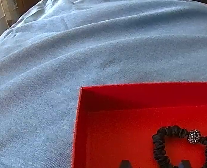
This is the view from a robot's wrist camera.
1. I'd like the distance from the camera to the shallow red tray at (109, 97). [inches] Just the number.
7.0
2. I'd like the distance from the camera to the blue blanket at (67, 52). [inches] Just the number.
10.6
3. I'd like the distance from the camera to the surface at (61, 97). [inches] Just the number.
8.3
4. I'd like the distance from the camera to the surface at (101, 21). [inches] Just the number.
12.5
5. I'd like the distance from the camera to the surface at (46, 27). [inches] Just the number.
14.3
